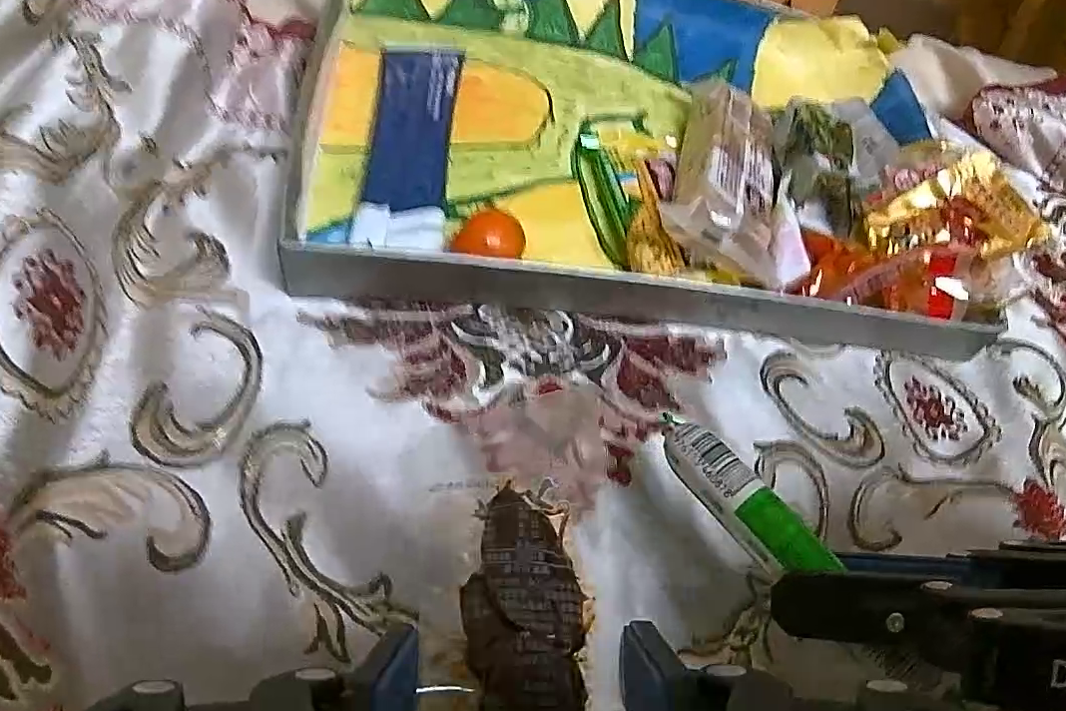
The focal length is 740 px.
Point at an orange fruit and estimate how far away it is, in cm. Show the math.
Location: (490, 234)
Endpoints: (459, 228), (525, 235)
Size in the image = √((525 − 459)² + (235 − 228)²) = 66 px
Real size ≈ 2.6 cm
Distance = focal length × real size / size in the image = 740 × 2.6 / 66 = 29.2 cm
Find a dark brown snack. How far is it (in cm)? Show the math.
Location: (525, 628)
Endpoints: (466, 663), (579, 661)
Size in the image = √((579 − 466)² + (663 − 661)²) = 113 px
Real size ≈ 2.4 cm
Distance = focal length × real size / size in the image = 740 × 2.4 / 113 = 15.7 cm
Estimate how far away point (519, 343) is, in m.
0.28
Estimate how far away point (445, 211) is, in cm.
31.0
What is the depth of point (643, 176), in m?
0.33
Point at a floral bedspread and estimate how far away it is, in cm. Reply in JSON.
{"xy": [16, 368], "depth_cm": 18.3}
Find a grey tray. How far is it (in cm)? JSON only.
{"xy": [615, 294], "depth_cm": 28.6}
